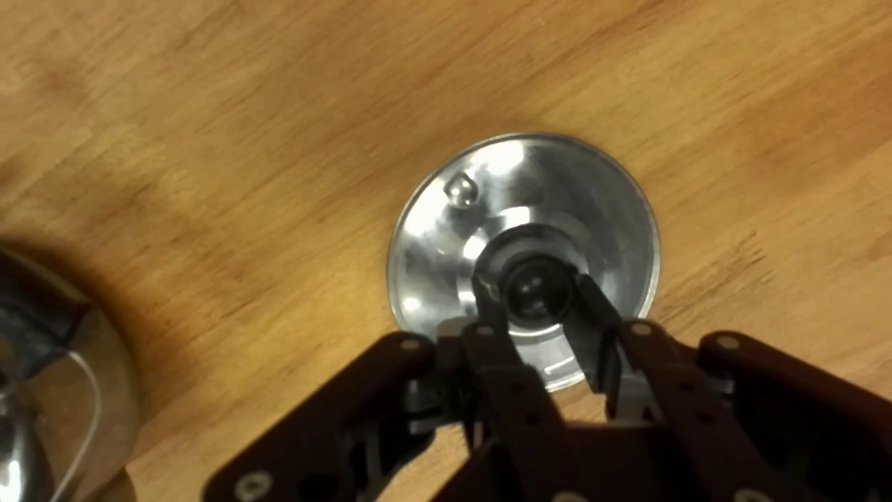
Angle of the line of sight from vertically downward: 15°
